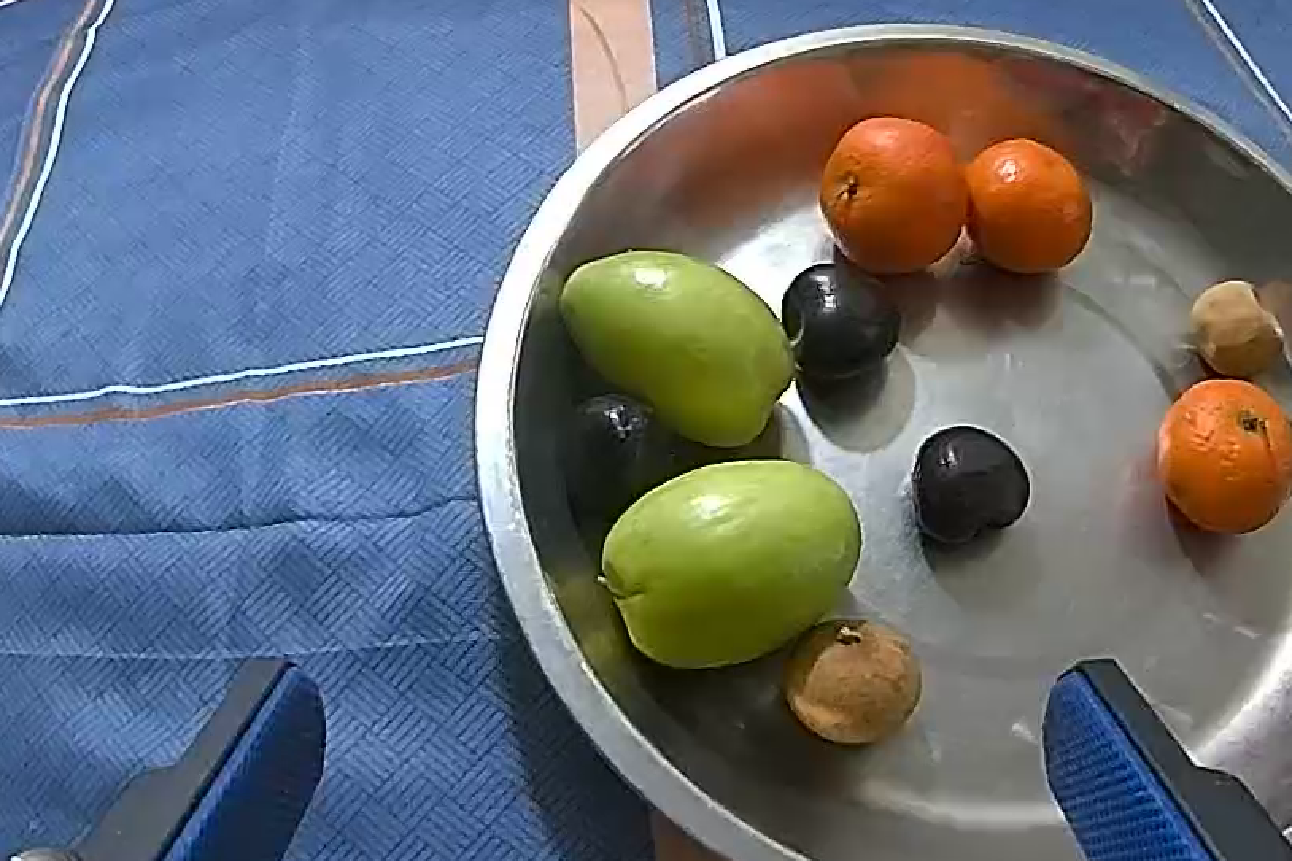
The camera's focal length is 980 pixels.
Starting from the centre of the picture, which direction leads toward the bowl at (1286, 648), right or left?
right

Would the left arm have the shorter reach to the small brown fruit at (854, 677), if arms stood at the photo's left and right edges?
no

